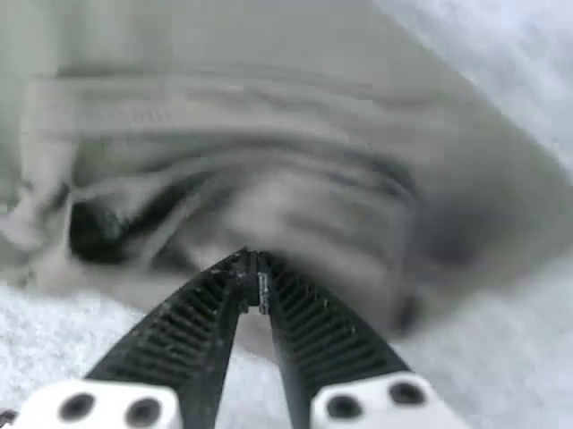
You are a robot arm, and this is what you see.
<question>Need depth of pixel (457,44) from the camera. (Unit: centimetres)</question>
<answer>around 11.9 cm</answer>
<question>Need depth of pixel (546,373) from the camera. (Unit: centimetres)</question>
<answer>around 18.1 cm</answer>
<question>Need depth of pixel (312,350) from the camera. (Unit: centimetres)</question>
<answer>around 9.2 cm</answer>
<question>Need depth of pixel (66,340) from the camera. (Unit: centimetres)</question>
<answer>around 19.0 cm</answer>
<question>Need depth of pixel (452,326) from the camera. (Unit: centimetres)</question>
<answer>around 17.1 cm</answer>
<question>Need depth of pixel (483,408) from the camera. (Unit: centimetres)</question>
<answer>around 19.3 cm</answer>
